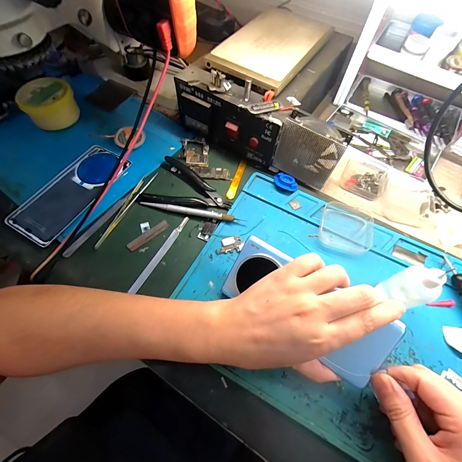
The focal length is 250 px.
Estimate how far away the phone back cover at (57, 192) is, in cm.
34.9
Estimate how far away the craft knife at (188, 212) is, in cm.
34.0
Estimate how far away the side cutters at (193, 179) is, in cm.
35.7
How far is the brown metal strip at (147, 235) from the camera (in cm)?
32.8
